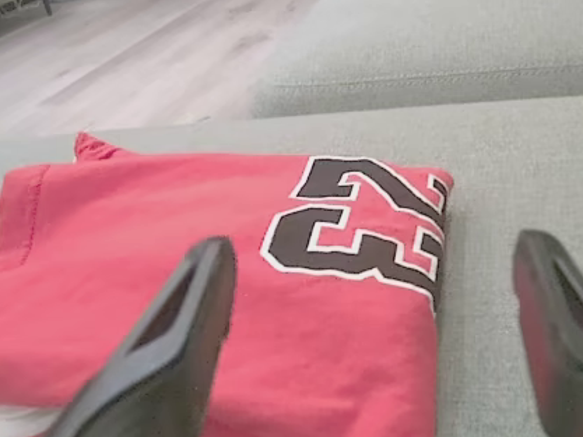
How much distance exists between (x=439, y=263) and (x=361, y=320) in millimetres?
55

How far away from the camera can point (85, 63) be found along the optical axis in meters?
2.347

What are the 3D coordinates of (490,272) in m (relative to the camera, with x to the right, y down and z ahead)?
(0.082, 0.023, 0.278)

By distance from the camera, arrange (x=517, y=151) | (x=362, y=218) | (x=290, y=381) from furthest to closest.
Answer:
(x=517, y=151) → (x=362, y=218) → (x=290, y=381)

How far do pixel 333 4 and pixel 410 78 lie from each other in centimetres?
26.3

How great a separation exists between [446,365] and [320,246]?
2.45 inches

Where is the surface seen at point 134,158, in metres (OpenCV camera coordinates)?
(-0.075, -0.029, 0.341)

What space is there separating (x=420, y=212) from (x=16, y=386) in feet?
0.519

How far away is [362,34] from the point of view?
2.419 ft

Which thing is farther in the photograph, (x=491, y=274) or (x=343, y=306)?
(x=491, y=274)

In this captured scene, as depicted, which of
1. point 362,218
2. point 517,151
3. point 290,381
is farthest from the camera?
point 517,151

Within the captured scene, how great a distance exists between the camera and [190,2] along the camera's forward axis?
3015mm

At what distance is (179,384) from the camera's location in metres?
0.084

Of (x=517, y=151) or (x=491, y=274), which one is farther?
(x=517, y=151)

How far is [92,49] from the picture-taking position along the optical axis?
8.144ft

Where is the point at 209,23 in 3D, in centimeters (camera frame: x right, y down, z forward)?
(-29.9, -72.3, 255.6)

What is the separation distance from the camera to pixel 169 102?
5.947ft

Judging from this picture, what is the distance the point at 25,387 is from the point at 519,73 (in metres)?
0.538

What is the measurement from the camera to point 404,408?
0.209 meters

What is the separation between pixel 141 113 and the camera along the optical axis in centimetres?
176.9

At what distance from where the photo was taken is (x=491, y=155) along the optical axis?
0.372 m
